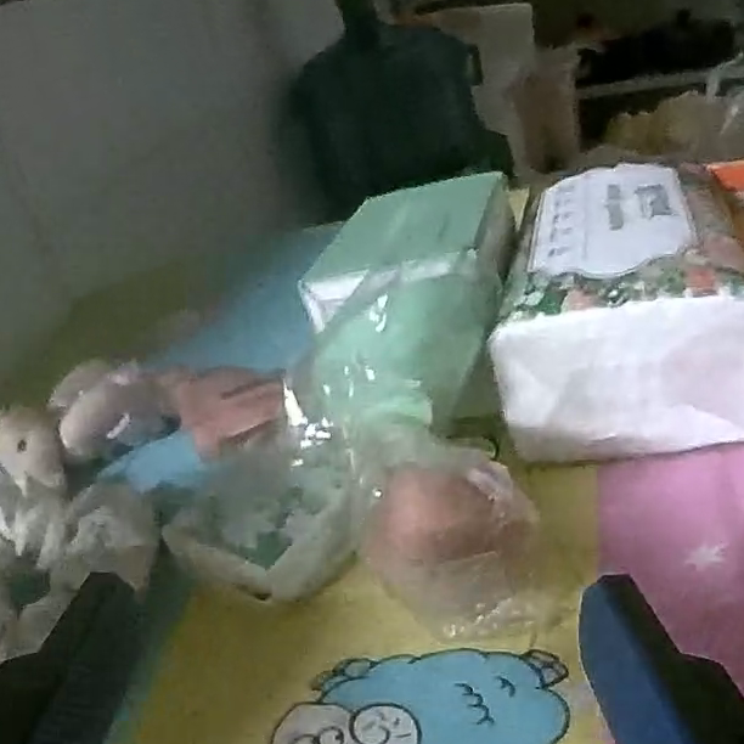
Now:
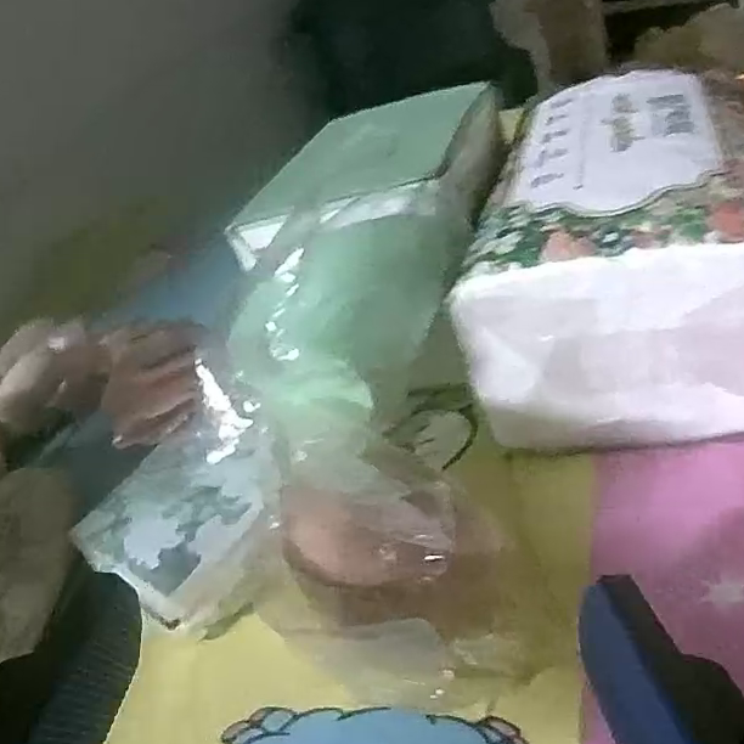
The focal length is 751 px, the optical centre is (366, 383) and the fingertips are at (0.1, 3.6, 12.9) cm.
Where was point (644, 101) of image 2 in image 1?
[632, 190]
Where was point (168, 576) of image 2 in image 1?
[264, 556]
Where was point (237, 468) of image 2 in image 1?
[316, 473]
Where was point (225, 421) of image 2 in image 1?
[305, 435]
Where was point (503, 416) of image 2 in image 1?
[526, 434]
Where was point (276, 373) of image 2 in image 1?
[361, 392]
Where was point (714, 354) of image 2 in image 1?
[689, 382]
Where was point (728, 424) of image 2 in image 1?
[701, 438]
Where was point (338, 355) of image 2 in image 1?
[413, 378]
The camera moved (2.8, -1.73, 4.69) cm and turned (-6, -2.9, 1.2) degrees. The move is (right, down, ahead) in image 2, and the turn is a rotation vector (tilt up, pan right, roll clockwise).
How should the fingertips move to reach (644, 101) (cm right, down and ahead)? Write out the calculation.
Same point in image 1: (632, 190)
Lens distortion: too large to triangulate
Depth by eye ≈ 20.1 cm
Right of the camera ≈ 8.3 cm
Down from the camera ≈ -8.4 cm
Offset = (right, down, depth) − fingertips = (8.3, -8.4, 20.1) − (0.1, 3.6, 12.9) = (8.2, -12.0, 7.2) cm
Between the fingers? no
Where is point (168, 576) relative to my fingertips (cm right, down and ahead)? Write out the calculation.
Same point in image 1: (264, 556)
Lens distortion: small
With the camera's turn undone = (264, 556) rotated by (6, 2.9, -1.2) degrees = (307, 476)
Shift in x = 307 − 168 = 139 px
Pixels from centre = 307 − 366 = -59 px
Depth = (focal length × move right − pixels from centre × move ahead) ÷ shift = (751 × 2.8 − (-59) × 4.69) ÷ 139 = (2102.8 − (-276.71)) ÷ 139 = 2379.51 ÷ 139 = 17.1 cm
Right of the camera ≈ -4.7 cm
Down from the camera ≈ 4.6 cm
Offset = (right, down, depth) − fingertips = (-4.7, 4.6, 17.1) − (0.1, 3.6, 12.9) = (-4.8, 1.0, 4.2) cm
Between the fingers? no
